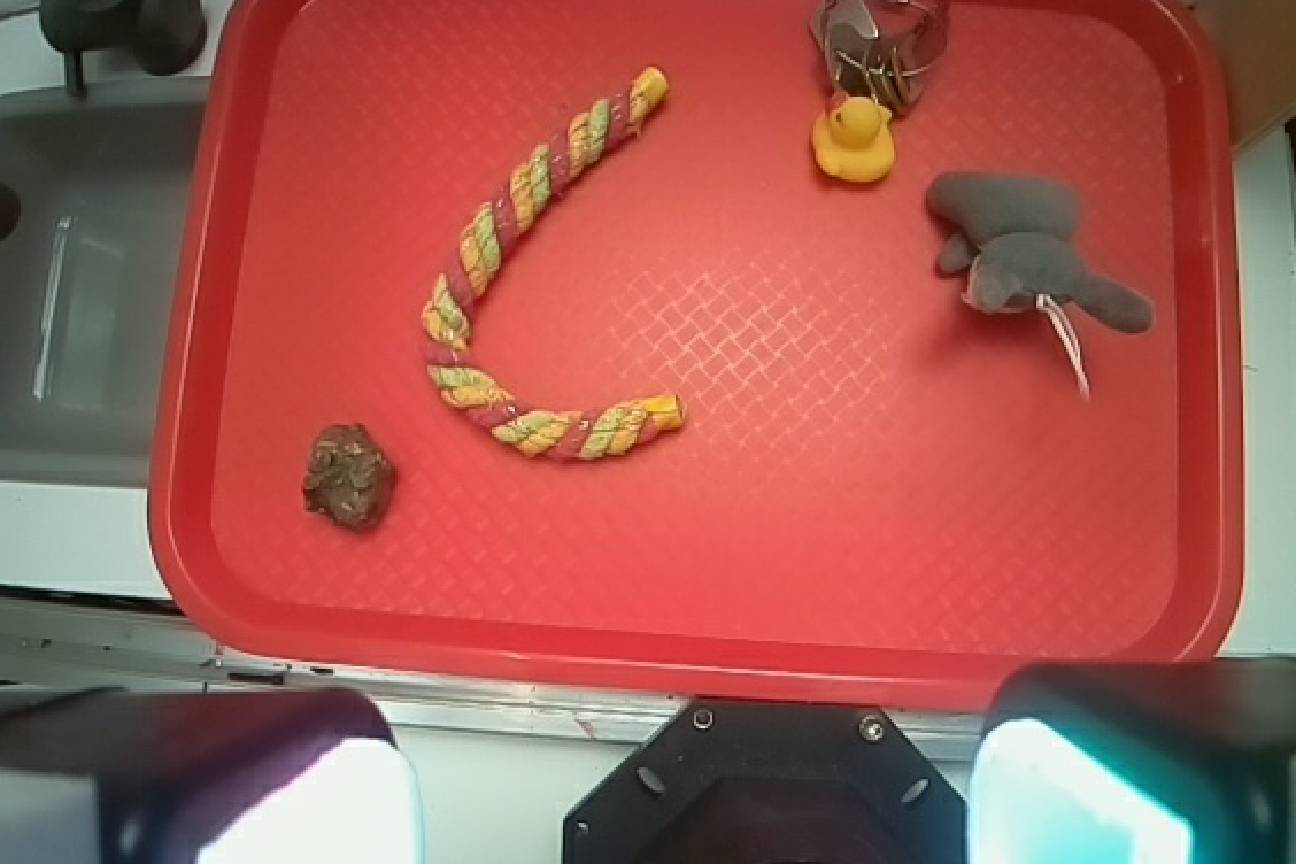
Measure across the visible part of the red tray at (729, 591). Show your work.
Actual size ≈ 42.5 cm
Opposite edges: (179, 274), (1236, 344)
Apparent size = √((1236 − 179)² + (344 − 274)²) = 1059 px
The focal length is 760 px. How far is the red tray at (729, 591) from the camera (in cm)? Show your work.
Depth = focal length × actual size / apparent size = 760 × 42.5 / 1059 = 30.5 cm
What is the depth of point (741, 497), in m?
0.30
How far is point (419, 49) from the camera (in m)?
0.32
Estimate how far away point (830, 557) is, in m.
0.29
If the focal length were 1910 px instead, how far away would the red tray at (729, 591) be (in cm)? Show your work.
Depth = focal length × actual size / apparent size = 1910 × 42.5 / 1059 = 76.7 cm
